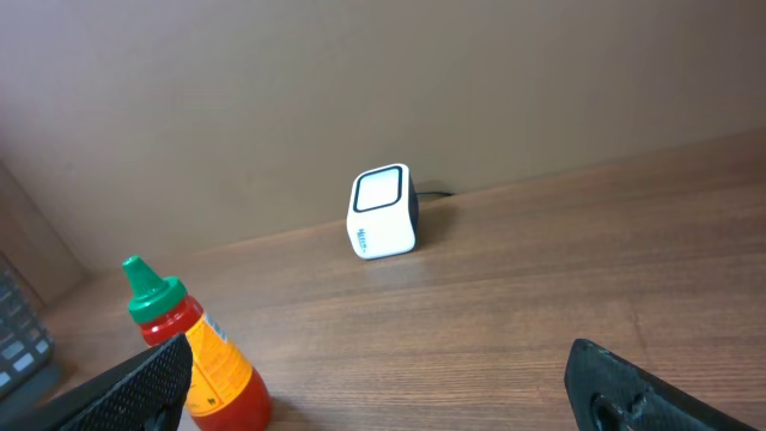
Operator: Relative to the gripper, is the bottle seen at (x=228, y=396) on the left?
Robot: yes
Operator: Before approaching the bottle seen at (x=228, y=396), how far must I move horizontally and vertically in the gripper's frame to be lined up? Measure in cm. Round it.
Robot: left 12 cm / down 19 cm
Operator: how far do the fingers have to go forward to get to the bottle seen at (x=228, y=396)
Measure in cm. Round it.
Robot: 15 cm
